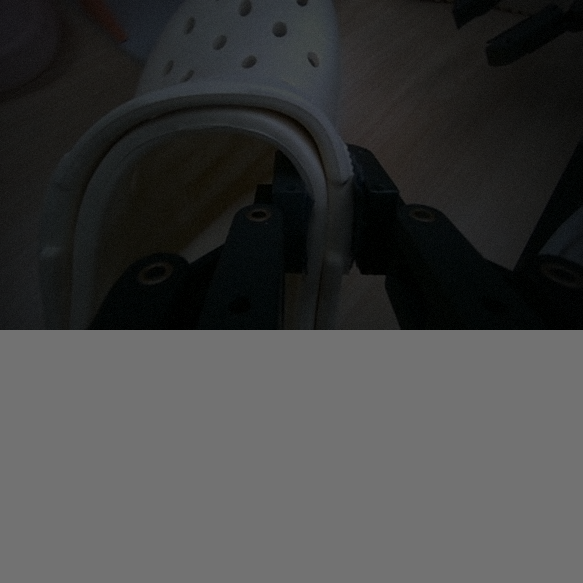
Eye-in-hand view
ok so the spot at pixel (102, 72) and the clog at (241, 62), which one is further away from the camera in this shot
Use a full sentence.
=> Out of the spot at pixel (102, 72) and the clog at (241, 62), the one further from the camera is the spot at pixel (102, 72).
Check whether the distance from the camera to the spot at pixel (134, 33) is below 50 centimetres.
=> Yes.
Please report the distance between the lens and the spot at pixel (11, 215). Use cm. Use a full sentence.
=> The spot at pixel (11, 215) has a depth from the camera of 17.2 centimetres.
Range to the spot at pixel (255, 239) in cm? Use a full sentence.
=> The spot at pixel (255, 239) lies at roughly 6.5 centimetres from the camera.
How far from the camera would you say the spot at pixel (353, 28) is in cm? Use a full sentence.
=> The z-distance from the camera to the spot at pixel (353, 28) is 28.0 centimetres.
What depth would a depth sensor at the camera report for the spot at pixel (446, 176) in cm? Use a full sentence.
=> The picture puts the spot at pixel (446, 176) at a depth of 24.5 centimetres.
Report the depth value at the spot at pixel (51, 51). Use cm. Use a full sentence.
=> The scene depth at the spot at pixel (51, 51) is 20.6 centimetres.
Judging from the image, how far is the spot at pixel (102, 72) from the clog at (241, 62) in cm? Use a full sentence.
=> Taking depth into account, the spot at pixel (102, 72) and the clog at (241, 62) are 16.1 centimetres apart.
